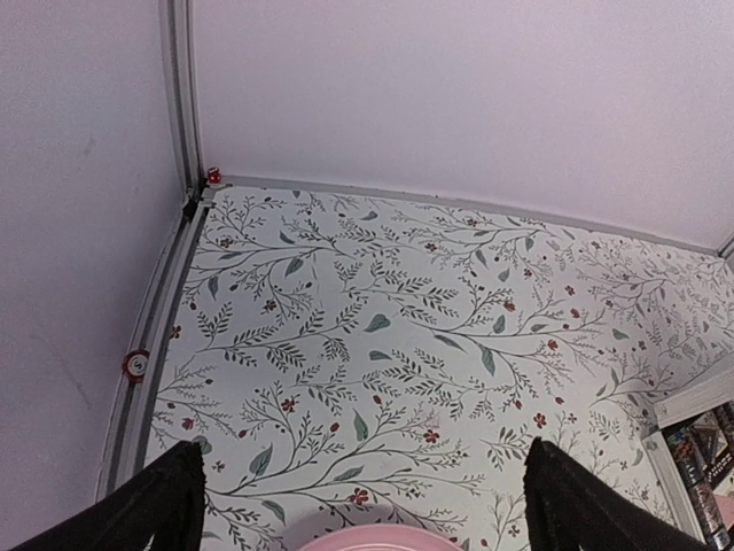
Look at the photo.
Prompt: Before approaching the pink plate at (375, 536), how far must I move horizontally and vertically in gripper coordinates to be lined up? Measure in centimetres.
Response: right: 0.9 cm / down: 21.8 cm

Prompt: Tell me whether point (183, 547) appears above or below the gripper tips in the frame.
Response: below

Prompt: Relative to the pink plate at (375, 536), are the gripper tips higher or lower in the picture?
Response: higher

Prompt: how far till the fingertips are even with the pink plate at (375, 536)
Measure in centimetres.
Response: 8.4 cm

